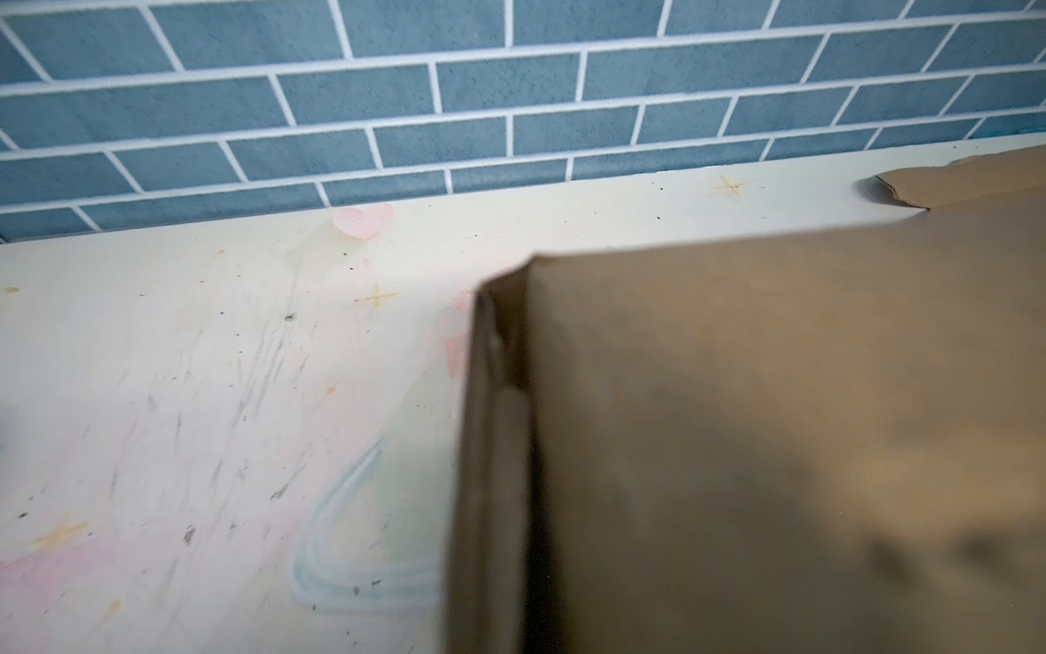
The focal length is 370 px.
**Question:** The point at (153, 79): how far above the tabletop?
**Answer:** 3.5 inches

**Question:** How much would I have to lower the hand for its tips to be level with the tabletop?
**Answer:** 3.4 inches

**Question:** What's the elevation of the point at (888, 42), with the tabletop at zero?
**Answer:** 2.9 inches

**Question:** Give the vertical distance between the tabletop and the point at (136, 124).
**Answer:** 2.5 inches

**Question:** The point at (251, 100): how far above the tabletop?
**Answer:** 2.8 inches

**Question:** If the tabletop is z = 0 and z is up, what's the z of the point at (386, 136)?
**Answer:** 1.4 inches

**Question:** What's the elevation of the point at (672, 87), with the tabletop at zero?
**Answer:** 2.1 inches

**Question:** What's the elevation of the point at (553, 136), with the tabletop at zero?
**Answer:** 0.9 inches

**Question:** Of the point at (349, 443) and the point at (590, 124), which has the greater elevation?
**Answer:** The point at (590, 124)

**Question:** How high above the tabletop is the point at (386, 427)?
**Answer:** 0.0 inches

